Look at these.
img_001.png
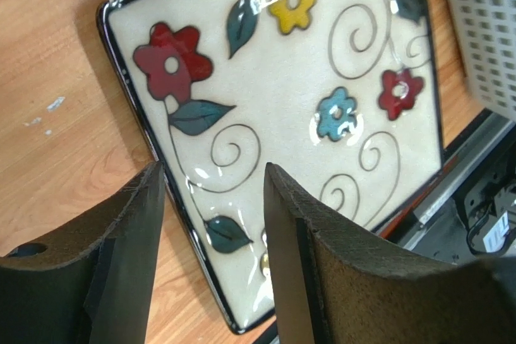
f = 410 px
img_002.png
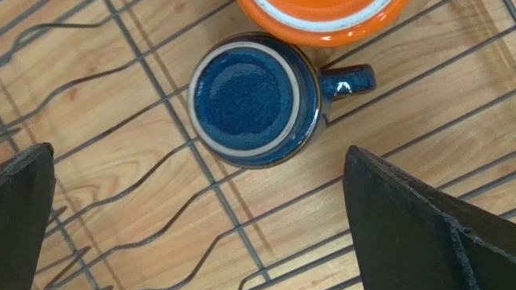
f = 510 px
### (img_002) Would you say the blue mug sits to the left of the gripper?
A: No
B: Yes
A

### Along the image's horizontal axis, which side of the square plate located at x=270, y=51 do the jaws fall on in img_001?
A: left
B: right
A

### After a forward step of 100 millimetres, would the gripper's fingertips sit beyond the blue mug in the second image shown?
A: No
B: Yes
B

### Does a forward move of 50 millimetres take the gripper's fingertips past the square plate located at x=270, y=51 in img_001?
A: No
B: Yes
A

